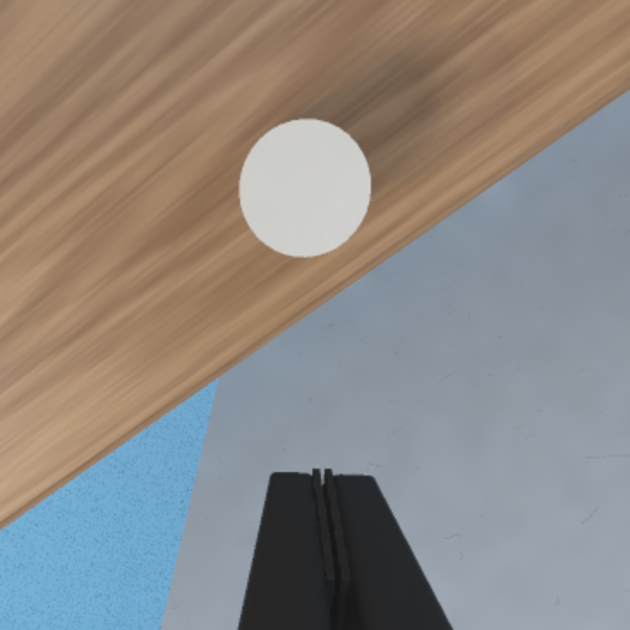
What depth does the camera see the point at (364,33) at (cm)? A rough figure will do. About 8 centimetres
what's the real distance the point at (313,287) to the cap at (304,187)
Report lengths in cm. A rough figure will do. About 2 centimetres
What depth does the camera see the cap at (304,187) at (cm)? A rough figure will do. About 7 centimetres
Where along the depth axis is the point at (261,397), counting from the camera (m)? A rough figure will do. About 0.62 metres
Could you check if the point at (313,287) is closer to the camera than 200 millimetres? Yes
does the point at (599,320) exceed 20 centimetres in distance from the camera Yes
